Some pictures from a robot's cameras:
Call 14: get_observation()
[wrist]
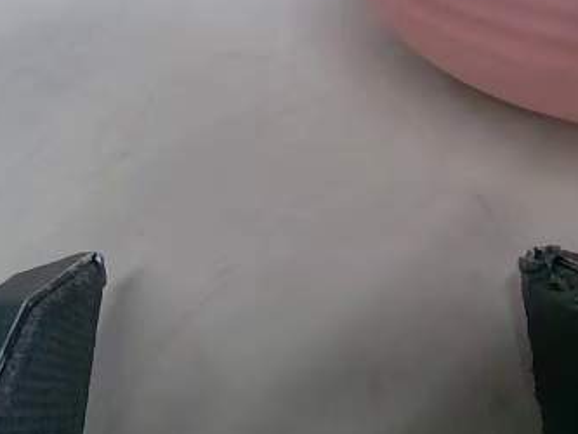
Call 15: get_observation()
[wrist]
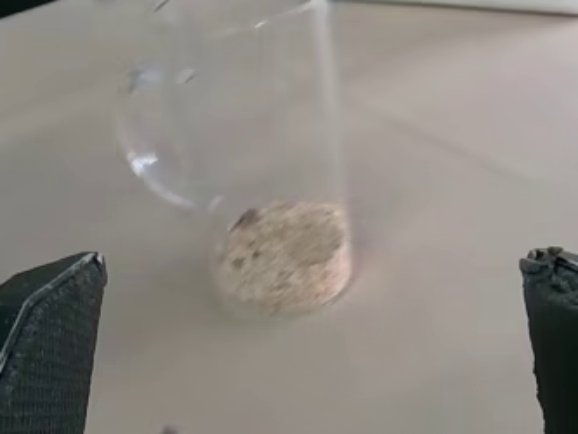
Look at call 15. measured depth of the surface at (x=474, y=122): 37.4 cm.
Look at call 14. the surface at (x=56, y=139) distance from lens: 14.1 cm.
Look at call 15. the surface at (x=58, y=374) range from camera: 7.8 cm.
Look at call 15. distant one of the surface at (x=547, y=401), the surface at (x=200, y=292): The surface at (x=200, y=292).
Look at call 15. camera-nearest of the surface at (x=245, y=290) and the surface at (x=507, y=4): The surface at (x=245, y=290).
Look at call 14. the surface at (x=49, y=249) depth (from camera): 12.2 cm.
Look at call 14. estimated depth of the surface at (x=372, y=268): 11.3 cm.
